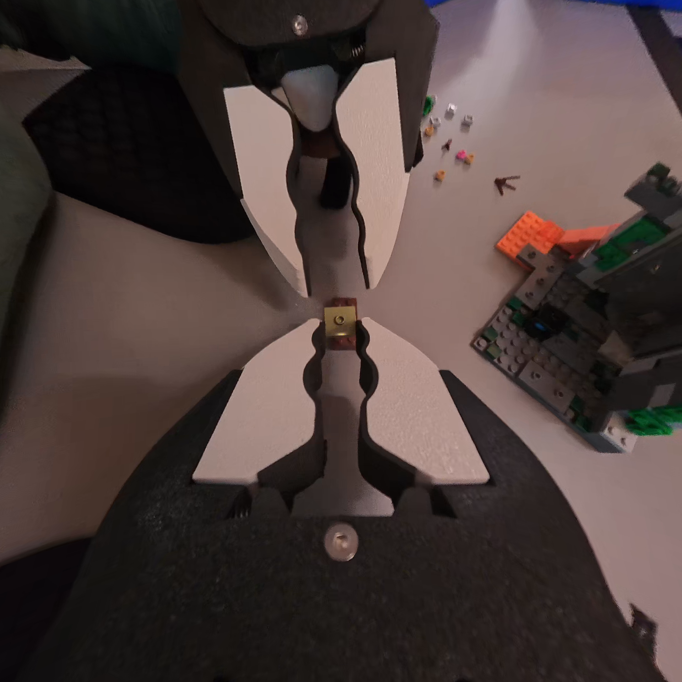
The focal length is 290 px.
Please tell me the depth of the surface at x=586, y=196 as seen from the camera.
Options: 20 inches | 10 inches
Answer: 10 inches
Between the surface at x=338, y=114 and the surface at x=57, y=262, what's closest to the camera?
Options: the surface at x=338, y=114 | the surface at x=57, y=262
Answer: the surface at x=338, y=114
what's the real distance the surface at x=77, y=102 to the surface at x=57, y=262
Options: 5 inches | 9 inches
Answer: 5 inches
